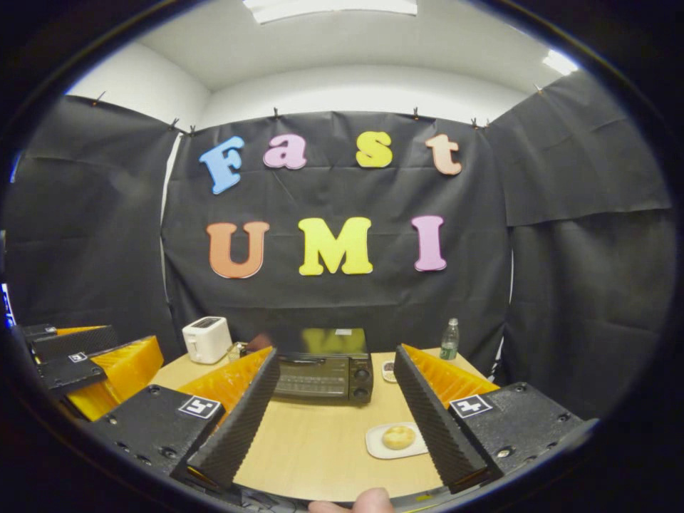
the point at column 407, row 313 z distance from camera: 103.4 cm.
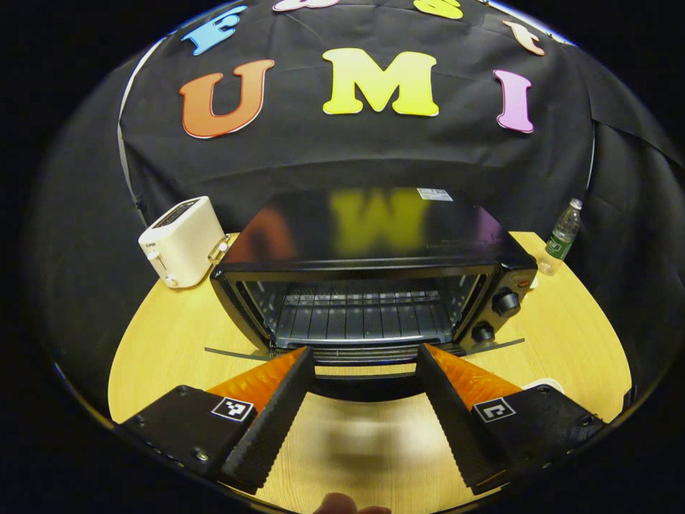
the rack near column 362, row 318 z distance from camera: 30.4 cm.
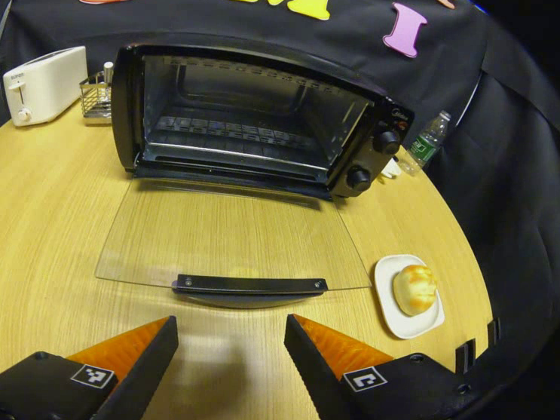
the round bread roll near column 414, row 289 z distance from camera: 24.4 cm.
